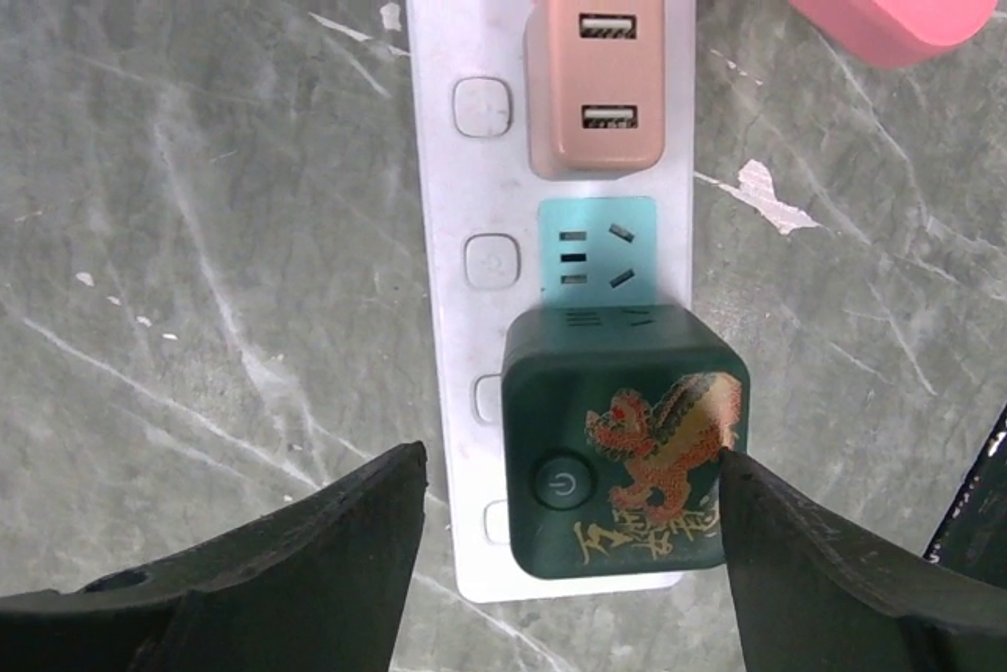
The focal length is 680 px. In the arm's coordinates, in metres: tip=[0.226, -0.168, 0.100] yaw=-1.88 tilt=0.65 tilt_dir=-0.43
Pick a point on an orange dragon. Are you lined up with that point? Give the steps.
Orange dragon: pixel (666, 439)
Going straight down, the gripper lands at: (570, 458)
Gap right in the image ≈ 0.021 m
Gap up in the image ≈ 0.004 m
Image right, in the arm's axes = (cos(yaw), sin(yaw)) = (cos(-1.88), sin(-1.88)) = (-0.304, -0.953)
Image up, in the arm's axes = (-sin(yaw), cos(yaw)) = (0.953, -0.304)
Move = gap right × image right + gap up × image up = 0.021 × (-0.304, -0.953) + 0.004 × (0.953, -0.304) = (-0.003, -0.021) m
Target = tip + move = (0.226, -0.168) + (-0.003, -0.021) = (0.223, -0.189) m
Length of the move = √((-0.003)² + (-0.021)²) = 0.021 m
Lined up (within 0.02 m)? 0.021 ≥ 0.02, so no
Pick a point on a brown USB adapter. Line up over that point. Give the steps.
Brown USB adapter: pixel (592, 38)
Going straight down, the gripper lands at: (570, 458)
Gap right in the image ≈ 0.005 m
Gap up in the image ≈ 0.088 m
Image right, in the arm's axes = (cos(yaw), sin(yaw)) = (cos(-1.88), sin(-1.88)) = (-0.304, -0.953)
Image up, in the arm's axes = (-sin(yaw), cos(yaw)) = (0.953, -0.304)
Move = gap right × image right + gap up × image up = 0.005 × (-0.304, -0.953) + 0.088 × (0.953, -0.304) = (0.082, -0.032) m
Target = tip + move = (0.226, -0.168) + (0.082, -0.032) = (0.308, -0.200) m
Length of the move = √(0.082² + (-0.032)²) = 0.088 m
Already lined up (within 0.02 m)? 0.088 ≥ 0.02, so no
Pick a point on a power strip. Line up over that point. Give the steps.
Power strip: pixel (490, 202)
Going straight down, the gripper lands at: (570, 458)
Gap right in the image ≈ -0.020 m
Gap up in the image ≈ 0.055 m
Image right, in the arm's axes = (cos(yaw), sin(yaw)) = (cos(-1.88), sin(-1.88)) = (-0.304, -0.953)
Image up, in the arm's axes = (-sin(yaw), cos(yaw)) = (0.953, -0.304)
Move = gap right × image right + gap up × image up = -0.020 × (-0.304, -0.953) + 0.055 × (0.953, -0.304) = (0.058, 0.002) m
Target = tip + move = (0.226, -0.168) + (0.058, 0.002) = (0.284, -0.166) m
Length of the move = √(0.058² + 0.002²) = 0.058 m
Already lined up (within 0.02 m)? 0.058 ≥ 0.02, so no
